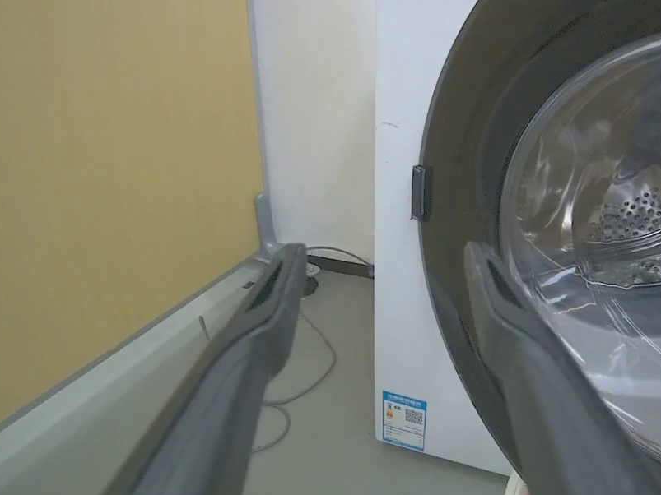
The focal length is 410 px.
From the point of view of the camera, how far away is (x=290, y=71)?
3.345 ft

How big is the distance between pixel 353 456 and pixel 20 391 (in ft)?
1.86

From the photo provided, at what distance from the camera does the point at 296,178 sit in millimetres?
1150

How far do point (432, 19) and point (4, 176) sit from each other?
659 mm

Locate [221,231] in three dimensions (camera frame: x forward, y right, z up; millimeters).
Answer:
(1077, -274, 41)

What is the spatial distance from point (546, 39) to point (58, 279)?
825 millimetres

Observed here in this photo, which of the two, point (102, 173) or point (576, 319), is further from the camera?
point (102, 173)

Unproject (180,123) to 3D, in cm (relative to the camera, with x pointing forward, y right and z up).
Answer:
(89.7, -31.5, 26.3)

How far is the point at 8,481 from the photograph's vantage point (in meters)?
0.71

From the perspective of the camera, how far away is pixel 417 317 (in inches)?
20.54

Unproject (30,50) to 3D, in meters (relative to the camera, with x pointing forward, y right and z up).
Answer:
(0.639, -0.446, 0.294)

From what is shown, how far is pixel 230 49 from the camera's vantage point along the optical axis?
3.168 ft

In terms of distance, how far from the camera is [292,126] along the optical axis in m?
1.08

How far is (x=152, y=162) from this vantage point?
2.841ft

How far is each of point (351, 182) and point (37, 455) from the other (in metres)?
0.83

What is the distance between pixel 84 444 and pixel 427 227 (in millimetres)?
730

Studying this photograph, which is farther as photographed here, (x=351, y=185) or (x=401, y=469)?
(x=351, y=185)

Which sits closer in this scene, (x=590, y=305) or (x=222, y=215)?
(x=590, y=305)

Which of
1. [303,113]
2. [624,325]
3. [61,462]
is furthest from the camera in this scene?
[303,113]

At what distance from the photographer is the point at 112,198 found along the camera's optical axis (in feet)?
2.66

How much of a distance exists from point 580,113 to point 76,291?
2.787ft

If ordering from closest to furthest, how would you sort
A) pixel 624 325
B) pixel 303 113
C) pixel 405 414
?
pixel 624 325
pixel 405 414
pixel 303 113

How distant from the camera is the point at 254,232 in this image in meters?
1.19
